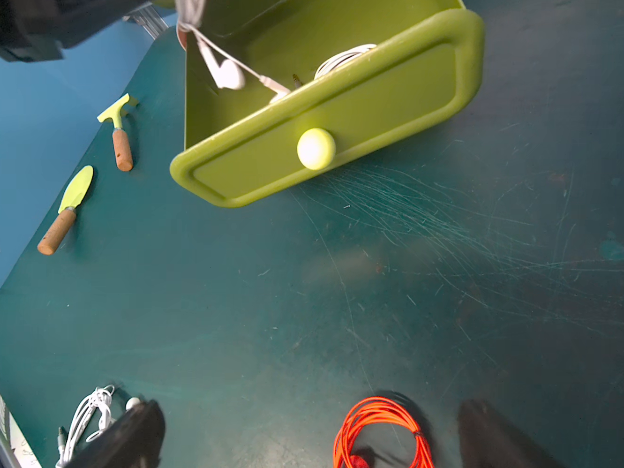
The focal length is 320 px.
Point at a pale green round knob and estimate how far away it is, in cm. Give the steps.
Position in the image: (315, 141)
Endpoints: (297, 149), (335, 149)
Apparent size = 335 - 297 = 38 px
True size: about 2.4 cm
Distance from the camera = focal length * true size / apparent size = 320 * 2.4 / 38 = 20.2 cm
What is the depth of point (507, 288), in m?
0.210
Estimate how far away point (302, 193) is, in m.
0.328
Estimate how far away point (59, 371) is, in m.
0.393
